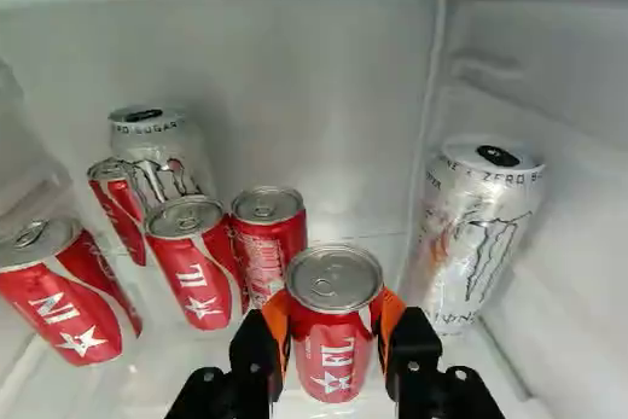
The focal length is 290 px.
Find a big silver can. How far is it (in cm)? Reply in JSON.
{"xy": [482, 195], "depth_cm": 15.2}
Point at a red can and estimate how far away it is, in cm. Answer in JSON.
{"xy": [50, 271], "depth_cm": 17.2}
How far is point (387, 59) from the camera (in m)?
0.28
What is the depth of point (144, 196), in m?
0.22
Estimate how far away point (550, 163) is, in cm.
17.5
